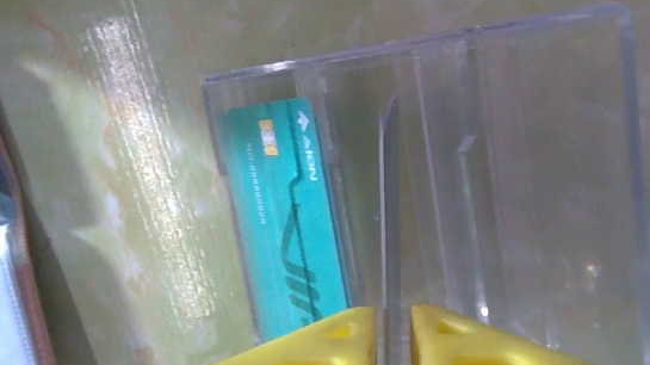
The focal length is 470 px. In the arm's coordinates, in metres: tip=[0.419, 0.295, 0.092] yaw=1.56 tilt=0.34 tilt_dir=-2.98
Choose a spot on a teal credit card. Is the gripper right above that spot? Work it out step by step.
Teal credit card: at (271, 149)
Where the gripper would land: (404, 227)
Error right in the picture ~ -0.037 m
Error up in the picture ~ 0.032 m
Picture right, in the arm's axes = (cos(yaw), sin(yaw)) = (cos(1.56), sin(1.56)) = (0.011, 1.000)
Picture up, in the arm's axes = (-sin(yaw), cos(yaw)) = (-1.000, 0.011)
Move = error right * picture right + error up * picture up = -0.037 * (0.011, 1.000) + 0.032 * (-1.000, 0.011) = (-0.032, -0.037) m
Goal = tip + move = (0.419, 0.295) + (-0.032, -0.037) = (0.387, 0.258) m
Length of the move = sqrt((-0.032)**2 + (-0.037)**2) = 0.049 m
Lined up (within 0.02 m)? 0.049 >= 0.02, so no
